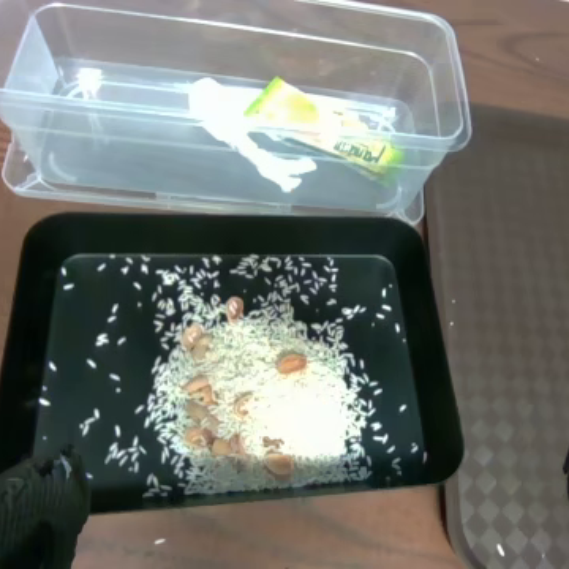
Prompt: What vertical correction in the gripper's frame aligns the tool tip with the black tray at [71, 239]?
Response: 55 millimeters down

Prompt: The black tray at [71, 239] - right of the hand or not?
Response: nope

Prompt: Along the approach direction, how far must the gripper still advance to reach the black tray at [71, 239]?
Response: 262 millimeters

